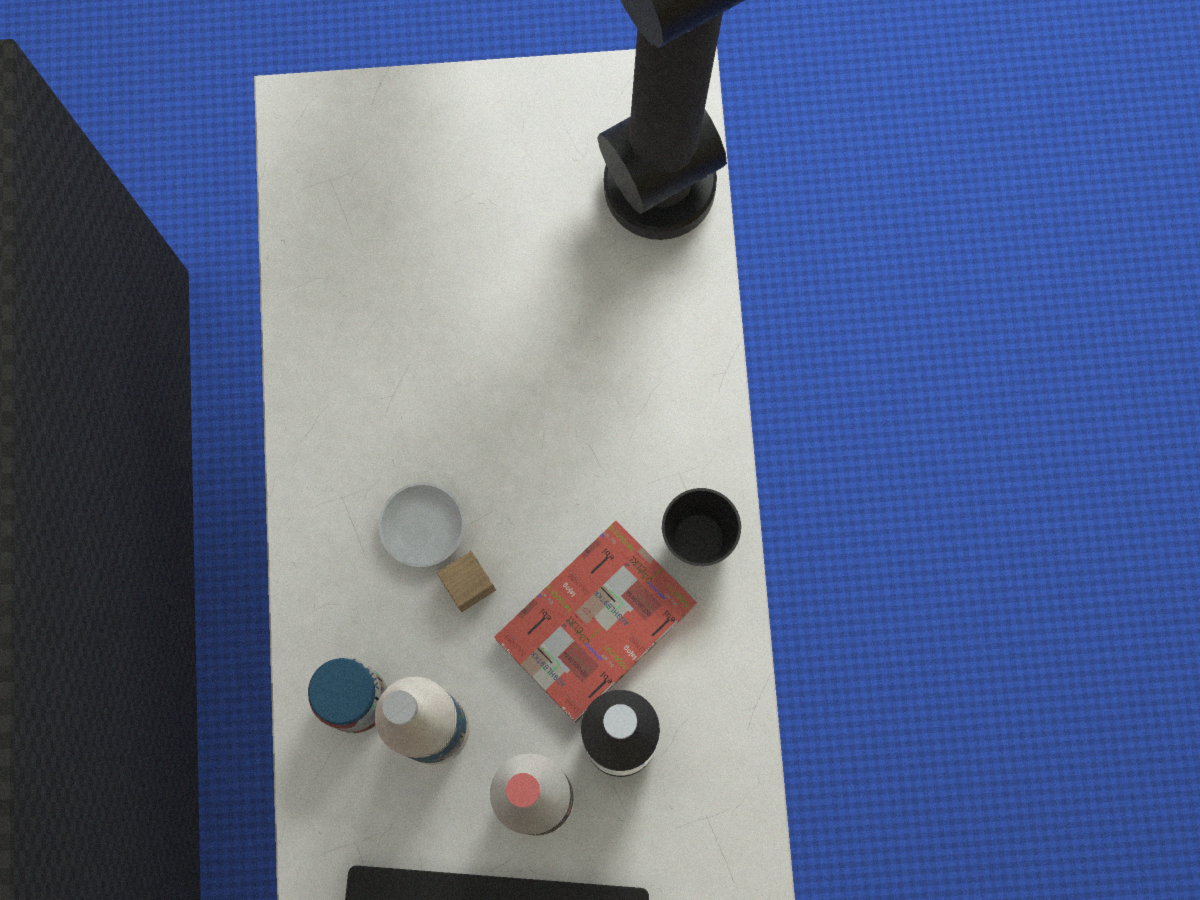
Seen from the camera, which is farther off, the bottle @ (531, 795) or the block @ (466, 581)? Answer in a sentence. Looking at the bottle @ (531, 795) and the block @ (466, 581), the one further back is the block.
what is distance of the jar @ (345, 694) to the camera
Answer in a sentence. The jar @ (345, 694) appears at a camera distance of 1.79m.
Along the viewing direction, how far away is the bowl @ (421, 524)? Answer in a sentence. The distance from the camera to the bowl @ (421, 524) is 1.92m.
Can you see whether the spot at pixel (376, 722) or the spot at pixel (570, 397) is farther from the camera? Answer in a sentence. Between the spot at pixel (376, 722) and the spot at pixel (570, 397), the one lying at greater depth is the spot at pixel (570, 397).
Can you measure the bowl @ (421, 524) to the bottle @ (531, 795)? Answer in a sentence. distance from the bowl @ (421, 524) to the bottle @ (531, 795) is roughly 0.44m
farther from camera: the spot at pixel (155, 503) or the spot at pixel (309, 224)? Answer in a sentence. Of the two, the spot at pixel (155, 503) and the spot at pixel (309, 224), the farther is the spot at pixel (155, 503).
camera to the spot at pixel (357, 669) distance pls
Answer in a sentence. The depth of the spot at pixel (357, 669) is 1.79m.
